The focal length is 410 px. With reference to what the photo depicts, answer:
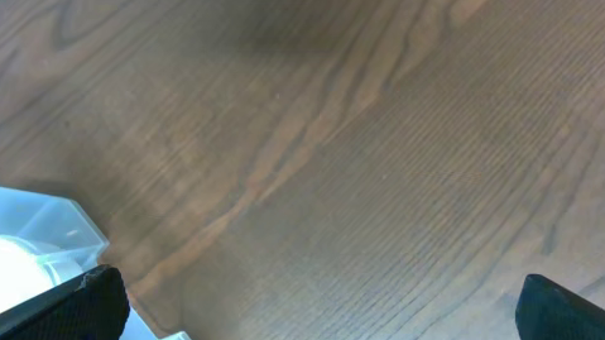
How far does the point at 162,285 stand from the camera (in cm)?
36.4

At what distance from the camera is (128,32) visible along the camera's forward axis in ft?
1.290

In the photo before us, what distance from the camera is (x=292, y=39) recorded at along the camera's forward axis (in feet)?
1.186

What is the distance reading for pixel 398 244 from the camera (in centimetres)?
32.9

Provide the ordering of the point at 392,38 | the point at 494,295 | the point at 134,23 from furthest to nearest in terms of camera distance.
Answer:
the point at 134,23, the point at 392,38, the point at 494,295

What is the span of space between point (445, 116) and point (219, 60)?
0.205 m

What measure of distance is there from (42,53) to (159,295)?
266 mm

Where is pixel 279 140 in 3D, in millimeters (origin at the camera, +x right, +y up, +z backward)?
(-19, 25, -355)

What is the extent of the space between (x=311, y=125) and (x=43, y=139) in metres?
0.262

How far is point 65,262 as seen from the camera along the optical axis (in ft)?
1.070

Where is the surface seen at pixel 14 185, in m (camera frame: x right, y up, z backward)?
(-0.277, -0.014, -0.402)

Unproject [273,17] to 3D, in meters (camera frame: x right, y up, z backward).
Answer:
(-0.026, 0.138, -0.367)

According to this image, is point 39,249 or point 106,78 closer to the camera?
point 39,249

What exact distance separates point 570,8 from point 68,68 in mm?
455

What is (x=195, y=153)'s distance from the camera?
1.211ft

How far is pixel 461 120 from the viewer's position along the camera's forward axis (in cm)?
32.8

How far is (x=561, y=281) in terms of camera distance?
30.4 centimetres

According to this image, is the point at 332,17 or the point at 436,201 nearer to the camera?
the point at 436,201

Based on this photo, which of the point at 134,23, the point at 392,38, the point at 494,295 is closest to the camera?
the point at 494,295

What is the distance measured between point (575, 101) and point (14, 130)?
0.507 m

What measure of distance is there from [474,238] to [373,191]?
8.7 centimetres

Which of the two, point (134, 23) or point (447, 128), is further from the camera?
point (134, 23)

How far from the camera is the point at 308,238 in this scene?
0.343m
